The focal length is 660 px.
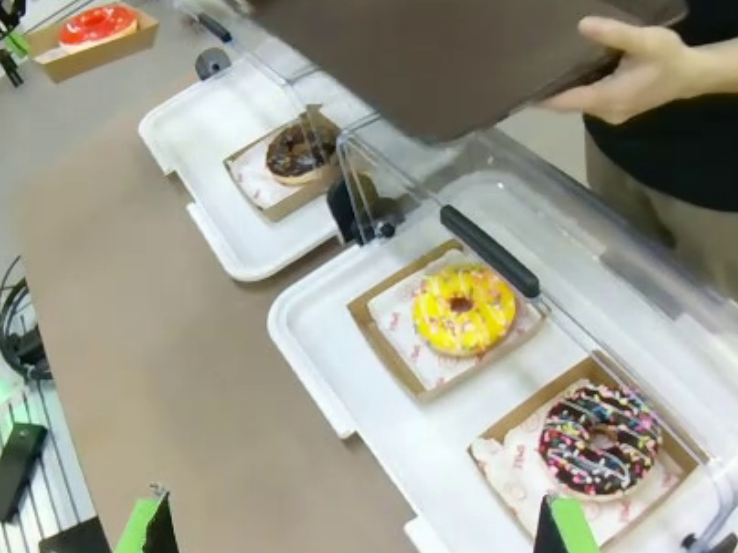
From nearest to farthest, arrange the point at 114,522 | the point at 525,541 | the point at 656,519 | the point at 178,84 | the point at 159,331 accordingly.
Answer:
the point at 656,519 < the point at 525,541 < the point at 114,522 < the point at 159,331 < the point at 178,84

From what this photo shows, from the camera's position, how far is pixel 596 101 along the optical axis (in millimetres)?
457

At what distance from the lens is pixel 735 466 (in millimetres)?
306

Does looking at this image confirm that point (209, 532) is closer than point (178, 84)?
Yes

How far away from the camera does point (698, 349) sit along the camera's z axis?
13.92 inches

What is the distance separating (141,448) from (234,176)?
36.3cm

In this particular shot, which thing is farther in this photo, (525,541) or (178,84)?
(178,84)

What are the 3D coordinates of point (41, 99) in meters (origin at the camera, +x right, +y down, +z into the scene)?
(-1.764, -0.998, 3.224)

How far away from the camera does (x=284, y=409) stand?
607mm

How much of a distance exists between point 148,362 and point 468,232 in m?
0.421

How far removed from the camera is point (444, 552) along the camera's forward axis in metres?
0.464

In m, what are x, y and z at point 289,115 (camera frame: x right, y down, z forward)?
(-0.108, -0.225, 0.902)

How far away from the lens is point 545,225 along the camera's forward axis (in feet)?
1.411

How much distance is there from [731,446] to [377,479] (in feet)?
1.006

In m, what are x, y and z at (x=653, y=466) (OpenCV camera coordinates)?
(0.215, 0.138, 0.452)

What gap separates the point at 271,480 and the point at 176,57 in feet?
9.569

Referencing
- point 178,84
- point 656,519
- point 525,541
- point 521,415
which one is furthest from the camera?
point 178,84

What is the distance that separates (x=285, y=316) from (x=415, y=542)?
0.266 meters

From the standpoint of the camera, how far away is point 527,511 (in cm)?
47.1

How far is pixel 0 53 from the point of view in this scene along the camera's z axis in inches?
135.28

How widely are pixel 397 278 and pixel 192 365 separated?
0.231 metres

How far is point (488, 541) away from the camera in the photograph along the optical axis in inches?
18.69

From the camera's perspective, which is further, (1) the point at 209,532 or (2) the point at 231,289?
(2) the point at 231,289
